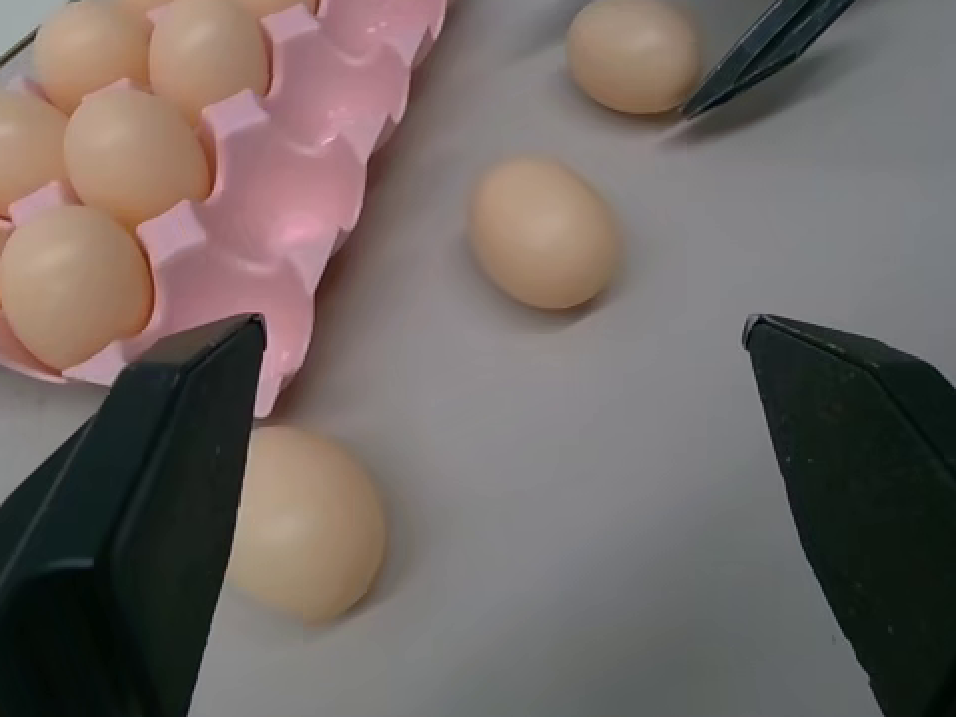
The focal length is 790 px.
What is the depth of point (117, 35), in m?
0.256
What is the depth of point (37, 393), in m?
0.230
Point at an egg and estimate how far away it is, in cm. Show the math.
Pixel: (307, 549)
Opposite edges: (296, 617), (326, 439)
Apparent size = √((326 − 296)² + (617 − 439)²) = 181 px
True size ≈ 3.9 cm
Distance from the camera = focal length × true size ÷ apparent size = 790 × 3.9 ÷ 181 = 17.0 cm
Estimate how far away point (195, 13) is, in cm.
24.8
